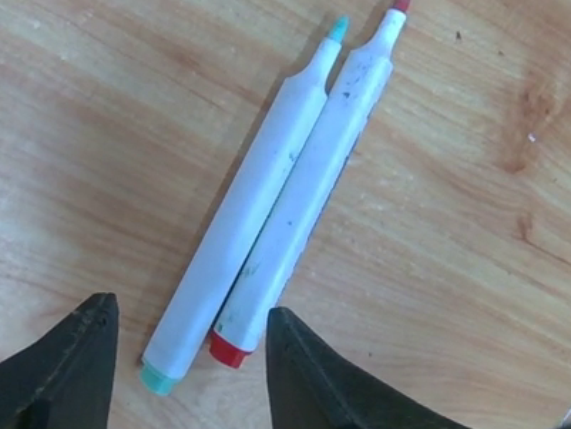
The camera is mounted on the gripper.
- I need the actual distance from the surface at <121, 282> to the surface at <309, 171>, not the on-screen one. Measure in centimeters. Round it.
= 6
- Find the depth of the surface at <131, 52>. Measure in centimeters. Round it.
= 16
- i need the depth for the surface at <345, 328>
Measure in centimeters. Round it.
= 19
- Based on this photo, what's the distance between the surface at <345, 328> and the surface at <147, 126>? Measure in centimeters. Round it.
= 8
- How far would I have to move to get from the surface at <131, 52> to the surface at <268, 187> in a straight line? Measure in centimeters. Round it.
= 5
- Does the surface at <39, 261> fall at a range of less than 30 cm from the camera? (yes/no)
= yes
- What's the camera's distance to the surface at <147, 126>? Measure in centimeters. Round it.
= 16
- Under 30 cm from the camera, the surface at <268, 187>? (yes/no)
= yes
